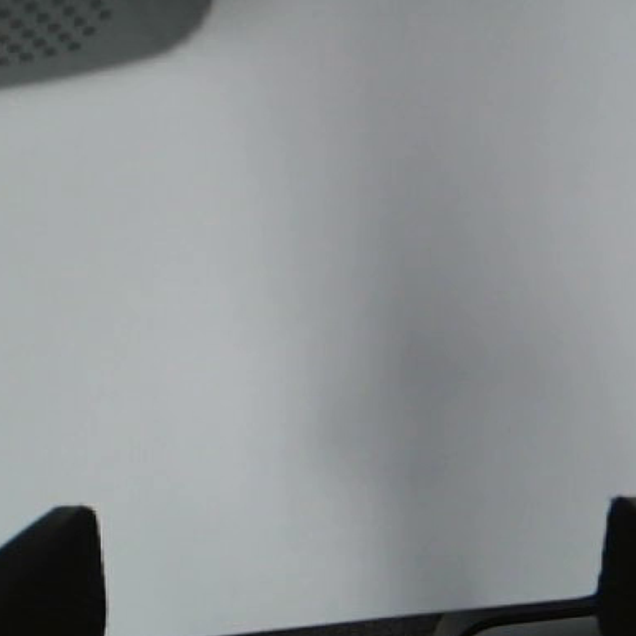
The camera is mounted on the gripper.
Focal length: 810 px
<question>Vertically, in the tool's frame, how far is it from the tool tip's line to the basket at (x=5, y=30)?</question>
<answer>Up by 2.9 inches</answer>
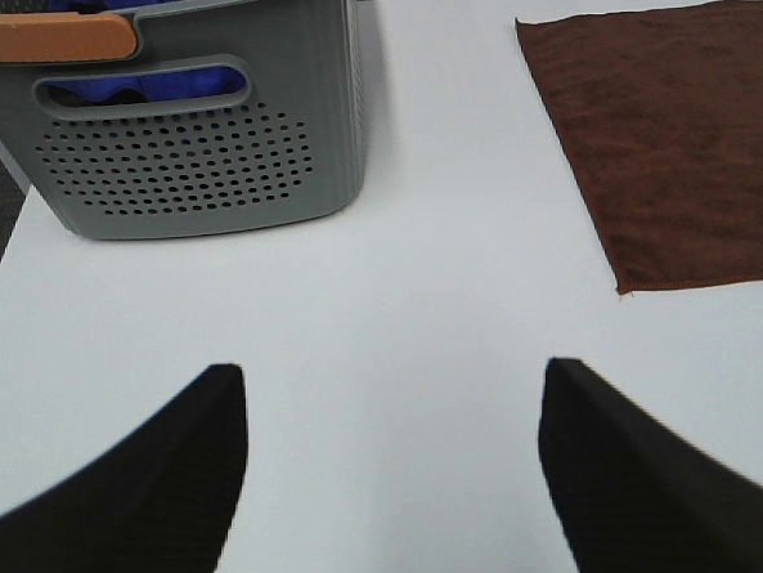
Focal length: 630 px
<question>Vertically, in the tool's frame, how far is it from the tool tip's line to the wooden handle at (x=52, y=36)?</question>
<answer>Up by 2.1 inches</answer>
